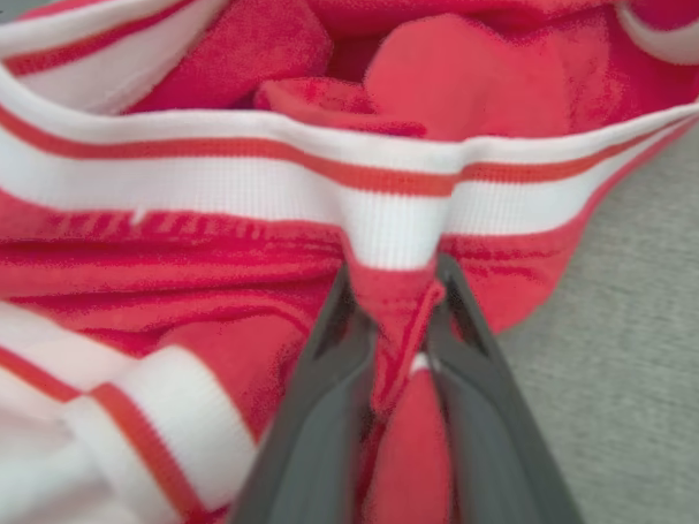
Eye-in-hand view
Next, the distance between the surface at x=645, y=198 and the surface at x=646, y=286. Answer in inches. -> 1.2 inches.
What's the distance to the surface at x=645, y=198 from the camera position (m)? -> 0.152 metres.
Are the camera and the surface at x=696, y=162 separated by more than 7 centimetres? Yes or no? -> Yes.
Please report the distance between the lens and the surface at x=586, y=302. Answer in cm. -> 13.8 centimetres.
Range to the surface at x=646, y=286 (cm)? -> 13.9 centimetres.
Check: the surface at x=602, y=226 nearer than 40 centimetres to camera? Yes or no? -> Yes.
